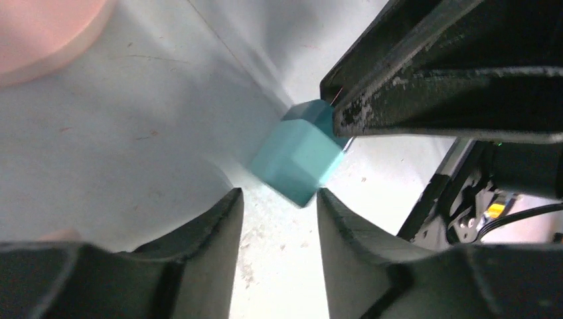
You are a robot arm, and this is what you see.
Do you need to move left to be aligned with the round pink socket at (50, 28)?
yes
How far in front of the tool tip does the round pink socket at (50, 28) sit along the approach axis, ignoring sideways offset? Roughly is fine.
2 centimeters
